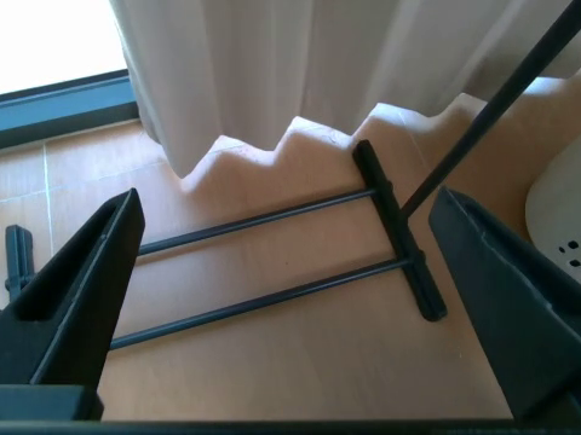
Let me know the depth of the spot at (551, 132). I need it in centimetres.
roughly 102.0 centimetres
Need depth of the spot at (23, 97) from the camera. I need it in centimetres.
roughly 84.1 centimetres
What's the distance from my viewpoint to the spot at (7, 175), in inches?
roughly 32.3 inches
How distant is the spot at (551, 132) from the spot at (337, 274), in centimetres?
roughly 66.7 centimetres
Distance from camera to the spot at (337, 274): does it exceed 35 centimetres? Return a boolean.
true
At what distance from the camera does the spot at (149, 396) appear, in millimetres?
roughly 679 millimetres
